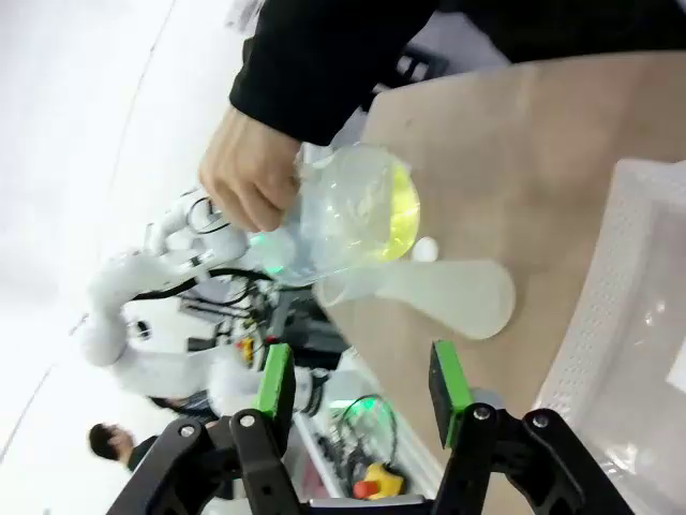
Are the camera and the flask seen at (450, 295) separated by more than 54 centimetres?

no

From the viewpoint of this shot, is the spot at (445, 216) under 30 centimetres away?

no

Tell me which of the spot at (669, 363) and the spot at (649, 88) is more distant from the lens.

the spot at (649, 88)

